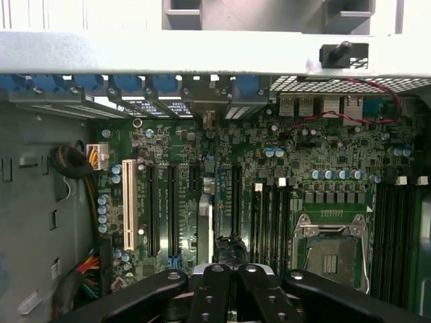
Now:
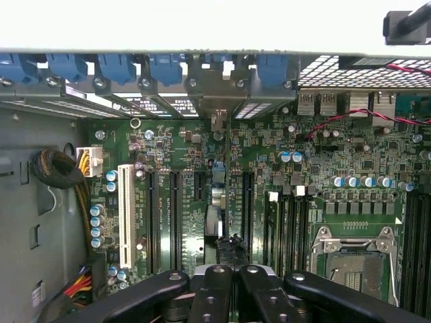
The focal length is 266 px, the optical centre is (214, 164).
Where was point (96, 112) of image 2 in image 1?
[105, 113]
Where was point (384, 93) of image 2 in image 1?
[352, 97]
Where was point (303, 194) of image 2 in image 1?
[284, 184]
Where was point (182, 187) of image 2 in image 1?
[179, 179]
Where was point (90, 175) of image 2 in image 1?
[98, 168]
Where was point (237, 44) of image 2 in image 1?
[215, 68]
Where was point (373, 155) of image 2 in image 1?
[347, 151]
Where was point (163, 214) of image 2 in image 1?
[162, 204]
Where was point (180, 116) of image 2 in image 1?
[177, 117]
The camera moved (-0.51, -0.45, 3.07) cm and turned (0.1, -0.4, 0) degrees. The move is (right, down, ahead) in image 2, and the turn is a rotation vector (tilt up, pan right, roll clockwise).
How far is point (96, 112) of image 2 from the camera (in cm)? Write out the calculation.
Same point in image 1: (105, 113)
Lens distortion: small
Without the rotation = (105, 113) rotated by (-0.1, 0.4, 0) degrees = (107, 114)
Parallax in x = 107 − 96 = 11 px
Pixels from centre = 107 − 214 = -107 px
Depth = (focal length × move right − pixels from centre × move ahead) ÷ parallax = (266 × (-0.51) − (-107) × 3.07) ÷ 11 = (-135.66 − (-328.49)) ÷ 11 = 192.83 ÷ 11 = 17.5 cm
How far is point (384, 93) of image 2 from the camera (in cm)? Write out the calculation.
Same point in image 1: (352, 97)
Lens distortion: small
Without the rotation = (352, 97) rotated by (-0.1, 0.4, 0) degrees = (354, 97)
Parallax in x = 354 − 384 = -30 px
Pixels from centre = 354 − 214 = 140 px
Depth = (focal length × move right − pixels from centre × move ahead) ÷ parallax = (266 × (-0.51) − 140 × 3.07) ÷ (-30) = (-135.66 − 429.8) ÷ (-30) = -565.46 ÷ (-30) = 18.8 cm
